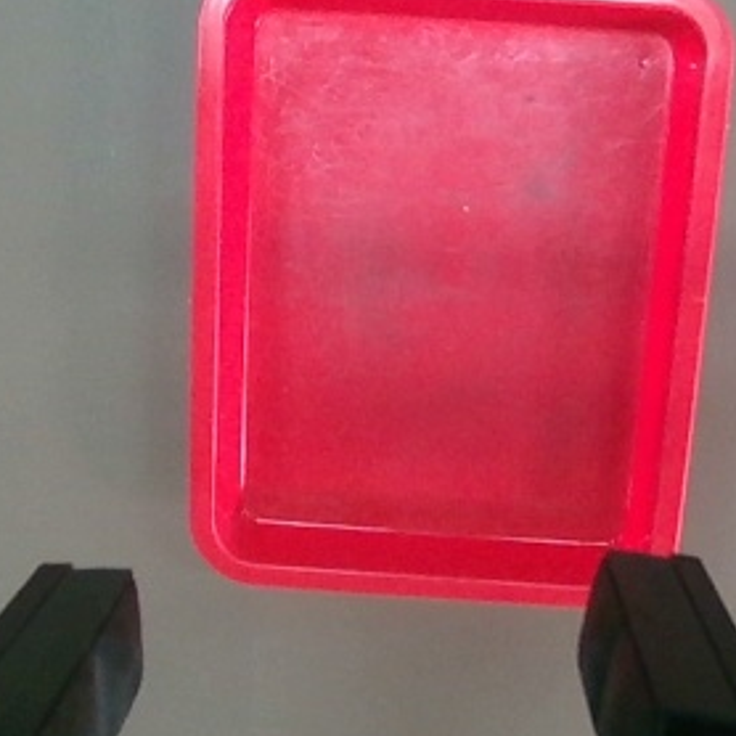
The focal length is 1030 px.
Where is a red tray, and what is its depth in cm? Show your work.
Pixel: (456, 165)
Opposite edges: (197, 267), (705, 298)
Span in pixels = sqrt((705 - 197)^2 + (298 - 267)^2) = 509 px
Actual span: about 26.3 cm
Depth = focal length * actual span / span in pixels = 1030 * 26.3 / 509 = 53.2 cm
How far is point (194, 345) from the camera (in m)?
0.542
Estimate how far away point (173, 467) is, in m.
0.582
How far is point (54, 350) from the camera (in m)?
0.572
